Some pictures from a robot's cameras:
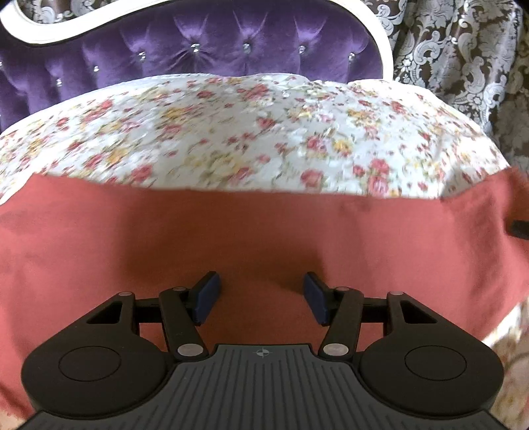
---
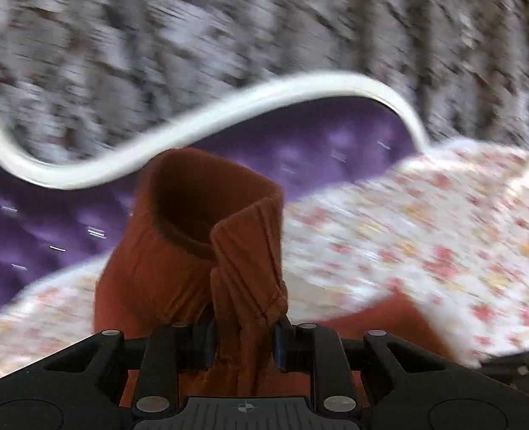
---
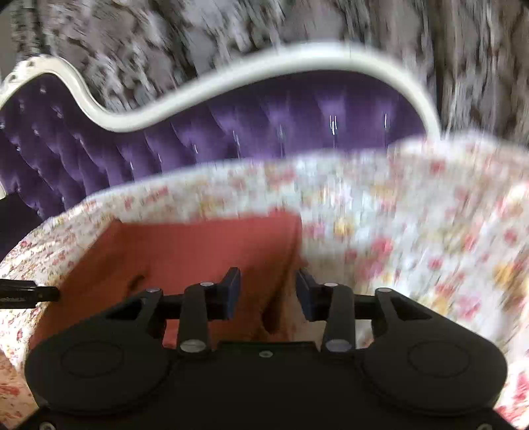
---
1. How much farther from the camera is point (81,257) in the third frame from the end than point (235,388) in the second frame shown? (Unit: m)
0.027
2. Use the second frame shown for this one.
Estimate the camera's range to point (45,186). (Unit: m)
0.523
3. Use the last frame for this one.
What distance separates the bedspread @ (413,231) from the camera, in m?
0.235
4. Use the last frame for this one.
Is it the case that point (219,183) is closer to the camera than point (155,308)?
no
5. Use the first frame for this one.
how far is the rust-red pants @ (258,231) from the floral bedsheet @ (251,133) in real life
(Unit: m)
0.143
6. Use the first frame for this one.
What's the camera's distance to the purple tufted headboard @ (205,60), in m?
0.363
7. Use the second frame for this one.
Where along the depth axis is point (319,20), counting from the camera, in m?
0.529
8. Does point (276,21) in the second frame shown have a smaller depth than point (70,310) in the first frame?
no
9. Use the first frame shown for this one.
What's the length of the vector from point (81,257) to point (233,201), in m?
0.136
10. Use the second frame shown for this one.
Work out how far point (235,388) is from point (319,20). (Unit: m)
0.622
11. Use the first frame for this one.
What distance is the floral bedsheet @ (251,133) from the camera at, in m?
0.277
